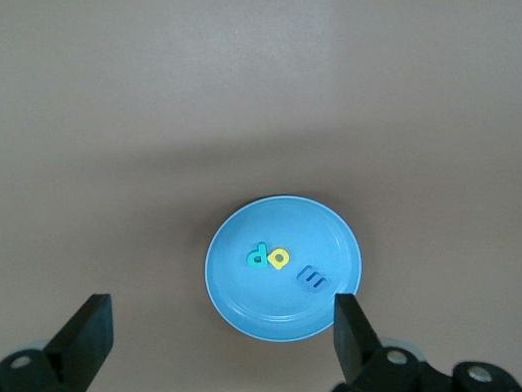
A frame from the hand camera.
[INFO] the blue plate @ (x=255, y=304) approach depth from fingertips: 33cm
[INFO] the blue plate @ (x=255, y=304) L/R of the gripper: right
